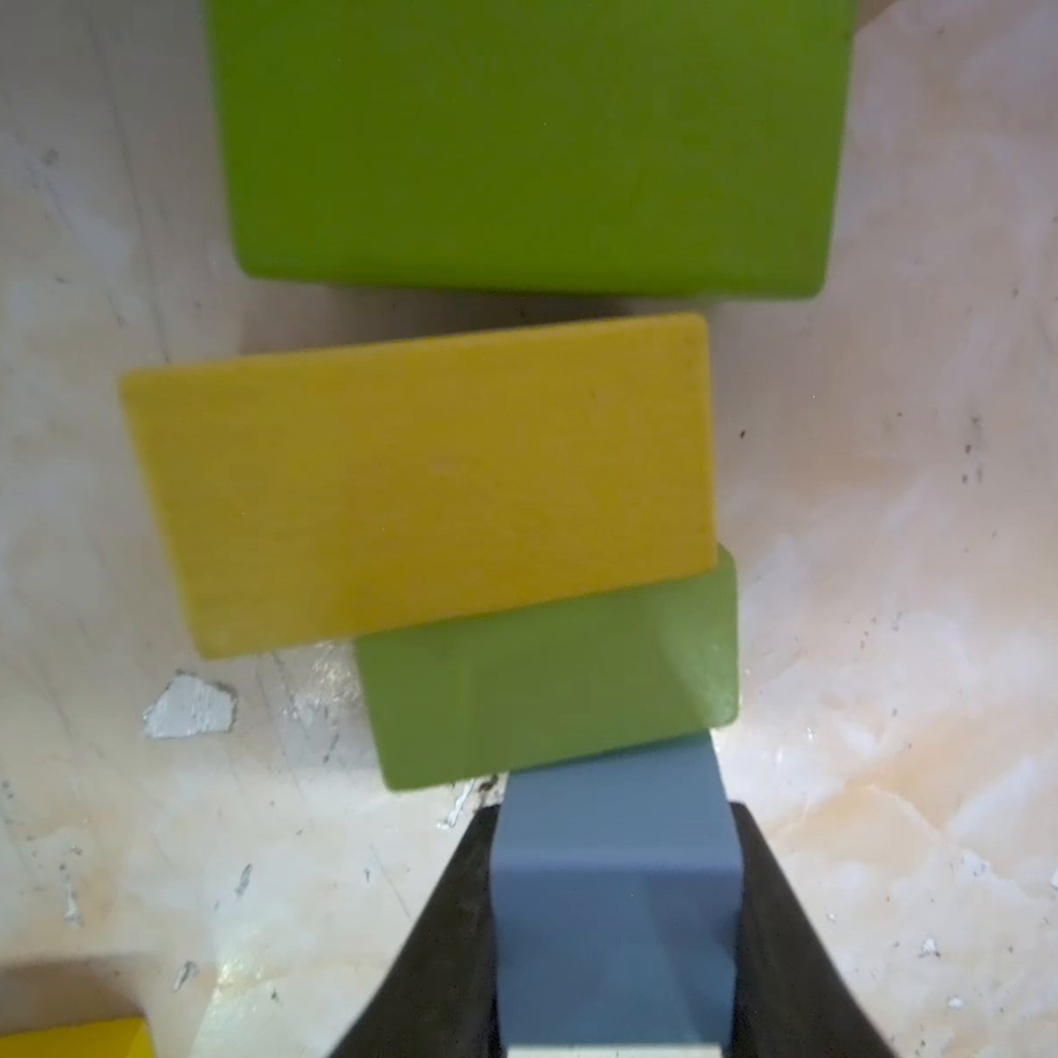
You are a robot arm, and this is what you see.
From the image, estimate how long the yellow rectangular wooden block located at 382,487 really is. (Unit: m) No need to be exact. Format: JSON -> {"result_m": 0.06}
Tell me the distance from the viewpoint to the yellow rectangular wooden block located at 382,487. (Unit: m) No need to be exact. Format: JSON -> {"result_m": 0.06}
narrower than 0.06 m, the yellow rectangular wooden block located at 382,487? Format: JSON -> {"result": true}
